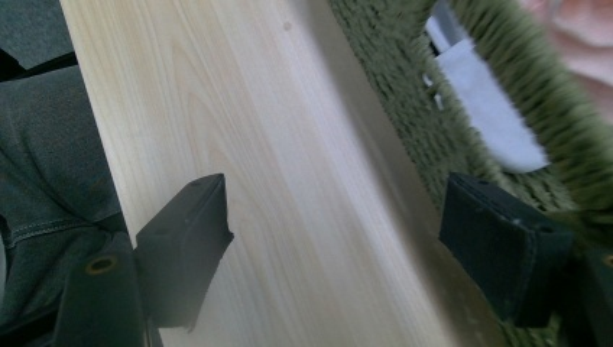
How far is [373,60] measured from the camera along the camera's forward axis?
181 mm

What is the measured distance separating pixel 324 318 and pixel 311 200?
0.231 feet

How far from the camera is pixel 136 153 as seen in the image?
214 mm

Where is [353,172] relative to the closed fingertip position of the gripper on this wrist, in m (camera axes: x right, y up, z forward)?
(0.021, 0.007, 0.085)

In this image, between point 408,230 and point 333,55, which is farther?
point 333,55

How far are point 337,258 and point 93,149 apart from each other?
0.267 m

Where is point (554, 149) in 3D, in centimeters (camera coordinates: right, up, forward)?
(6.4, 0.6, 8.0)

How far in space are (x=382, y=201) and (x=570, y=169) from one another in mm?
118

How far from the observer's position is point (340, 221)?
193 millimetres

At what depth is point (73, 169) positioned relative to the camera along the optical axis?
308mm

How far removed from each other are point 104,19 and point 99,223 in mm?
217

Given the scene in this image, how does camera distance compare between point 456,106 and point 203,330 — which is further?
point 203,330

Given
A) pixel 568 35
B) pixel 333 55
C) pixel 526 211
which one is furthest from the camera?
pixel 333 55

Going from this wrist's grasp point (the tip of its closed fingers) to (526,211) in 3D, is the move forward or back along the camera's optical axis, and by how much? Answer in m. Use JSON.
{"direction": "back", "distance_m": 0.042}

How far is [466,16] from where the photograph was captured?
9.3cm

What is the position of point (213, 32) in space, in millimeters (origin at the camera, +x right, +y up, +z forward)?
(-66, 100, 223)

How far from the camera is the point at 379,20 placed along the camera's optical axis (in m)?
0.152

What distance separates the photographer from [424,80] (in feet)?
0.446

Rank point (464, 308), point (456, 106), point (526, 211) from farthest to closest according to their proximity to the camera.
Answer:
point (464, 308) > point (456, 106) > point (526, 211)

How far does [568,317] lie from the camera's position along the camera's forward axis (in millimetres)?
63

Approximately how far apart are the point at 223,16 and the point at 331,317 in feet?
0.704

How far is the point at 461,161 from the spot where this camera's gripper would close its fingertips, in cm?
6.4

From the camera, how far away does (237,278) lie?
0.194 metres

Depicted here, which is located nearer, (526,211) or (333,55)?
(526,211)

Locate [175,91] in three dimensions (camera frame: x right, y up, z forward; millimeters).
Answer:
(-91, 57, 219)

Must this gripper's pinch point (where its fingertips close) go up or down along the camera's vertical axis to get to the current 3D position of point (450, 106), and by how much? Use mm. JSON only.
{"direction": "up", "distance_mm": 33}

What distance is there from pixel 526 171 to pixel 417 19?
110 mm
